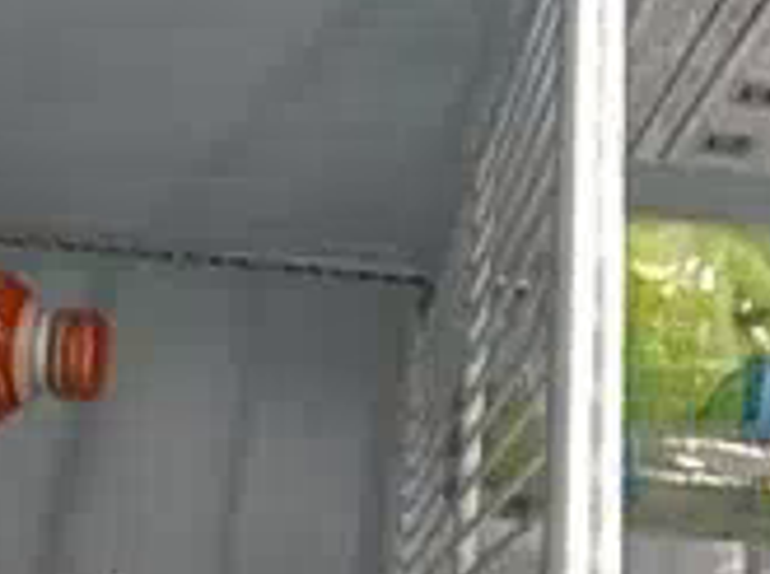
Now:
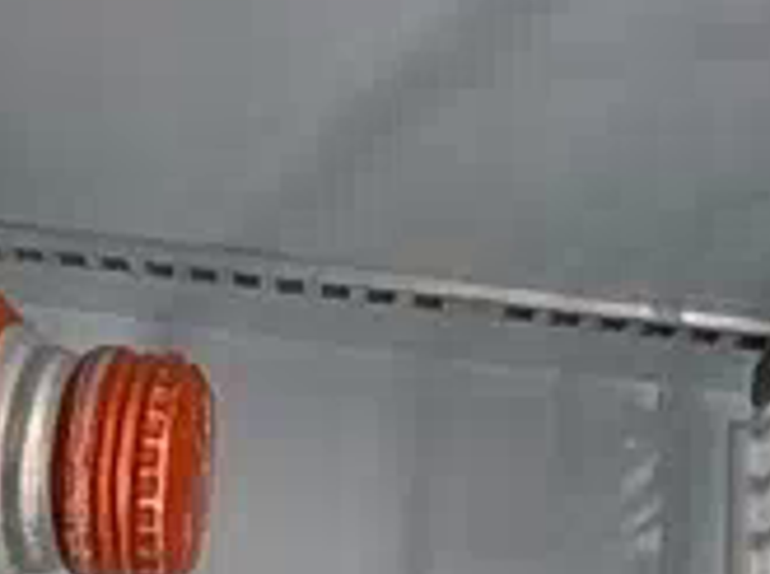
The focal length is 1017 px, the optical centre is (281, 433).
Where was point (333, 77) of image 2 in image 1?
[169, 157]
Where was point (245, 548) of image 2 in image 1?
[145, 402]
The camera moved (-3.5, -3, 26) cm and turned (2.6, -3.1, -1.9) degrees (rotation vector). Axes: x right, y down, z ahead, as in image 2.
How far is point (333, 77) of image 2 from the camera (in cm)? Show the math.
Same point in image 1: (169, 157)
Lens distortion: small
Corrected for the turn = (169, 157) rotated by (-2.6, 3.1, 1.9) degrees = (234, 204)
Disparity in y = 204 - 77 = 127 px
Pixels from centre = 204 - 433 = -229 px
Depth = (focal length * move down - pixels from centre * move ahead) / disparity = (1017 * (-3) - (-229) * 26) / 127 = (-3051 - (-5954)) / 127 = 2903 / 127 = 22.9 cm
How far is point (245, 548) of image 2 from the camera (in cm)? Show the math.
Same point in image 1: (145, 402)
Lens distortion: small
Corrected for the turn = (145, 402) rotated by (-2.6, 3.1, 1.9) degrees = (201, 445)
Disparity in y = 445 - 548 = -103 px
Pixels from centre = 445 - 433 = 12 px
Depth = (focal length * move down - pixels from centre * move ahead) / disparity = (1017 * (-3) - 12 * 26) / (-103) = (-3051 - 312) / (-103) = -3363 / (-103) = 32.7 cm
